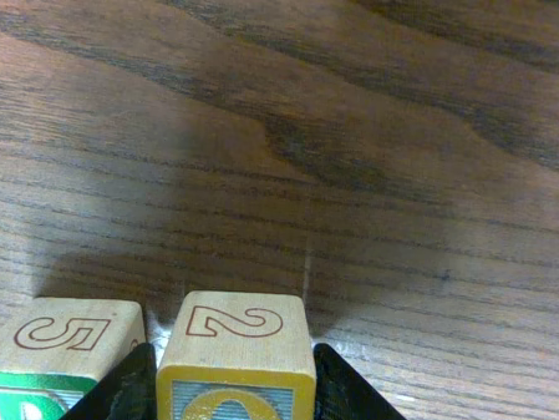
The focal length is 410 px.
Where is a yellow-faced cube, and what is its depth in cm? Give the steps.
Pixel: (238, 374)
Opposite edges: (159, 370), (314, 370)
Apparent span = 314 - 159 = 155 px
Actual span: about 2.9 cm
Depth = focal length * actual span / apparent span = 410 * 2.9 / 155 = 7.7 cm
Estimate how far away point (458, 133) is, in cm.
8.7
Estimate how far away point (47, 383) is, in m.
0.078
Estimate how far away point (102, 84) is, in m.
0.089
